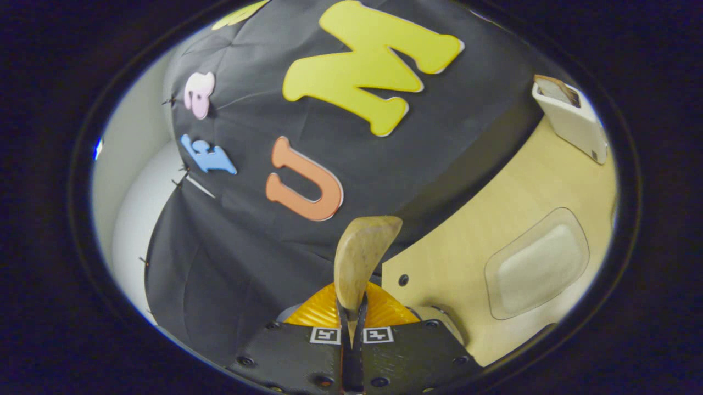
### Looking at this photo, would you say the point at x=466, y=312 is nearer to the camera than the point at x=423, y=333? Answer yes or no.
No

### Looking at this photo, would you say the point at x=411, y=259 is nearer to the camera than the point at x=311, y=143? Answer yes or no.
No

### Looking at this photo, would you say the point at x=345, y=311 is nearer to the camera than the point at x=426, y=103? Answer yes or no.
Yes

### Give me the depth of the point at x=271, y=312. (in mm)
Maybe 936 mm.

